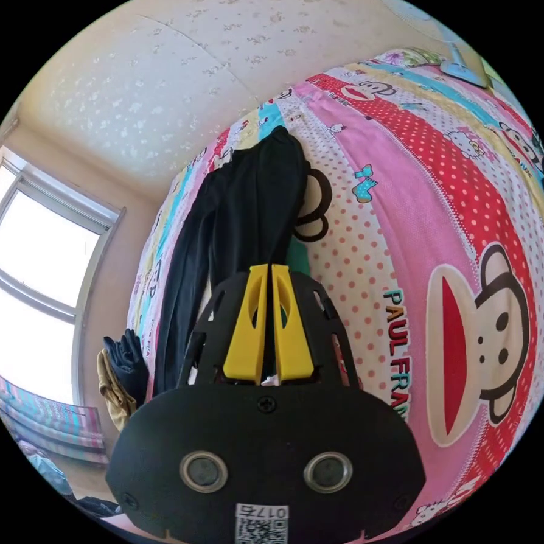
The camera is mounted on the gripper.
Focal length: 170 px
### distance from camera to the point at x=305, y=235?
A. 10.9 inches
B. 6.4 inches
A. 10.9 inches

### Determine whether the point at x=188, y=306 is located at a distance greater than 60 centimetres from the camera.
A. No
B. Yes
A. No

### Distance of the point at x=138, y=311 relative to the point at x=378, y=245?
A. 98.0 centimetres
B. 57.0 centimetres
A. 98.0 centimetres

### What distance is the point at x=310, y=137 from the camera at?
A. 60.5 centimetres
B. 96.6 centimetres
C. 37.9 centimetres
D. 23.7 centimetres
C. 37.9 centimetres

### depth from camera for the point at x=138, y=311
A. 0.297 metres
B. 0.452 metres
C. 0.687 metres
C. 0.687 metres

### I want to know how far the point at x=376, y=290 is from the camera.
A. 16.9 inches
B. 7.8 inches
B. 7.8 inches

